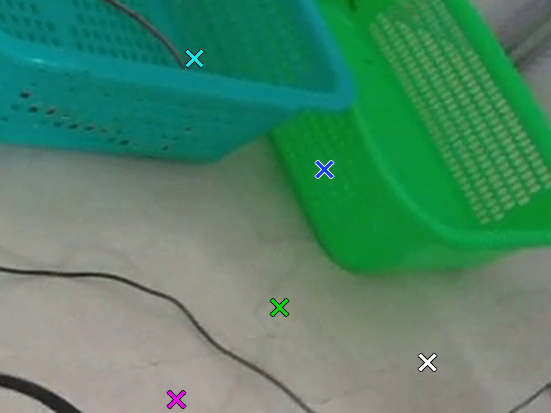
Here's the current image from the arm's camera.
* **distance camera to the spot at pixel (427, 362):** 583 millimetres
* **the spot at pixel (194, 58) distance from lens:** 598 millimetres
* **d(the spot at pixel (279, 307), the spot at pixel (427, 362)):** 136 millimetres
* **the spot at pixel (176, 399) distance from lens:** 421 millimetres
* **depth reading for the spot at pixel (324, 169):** 562 millimetres
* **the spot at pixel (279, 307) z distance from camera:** 518 millimetres
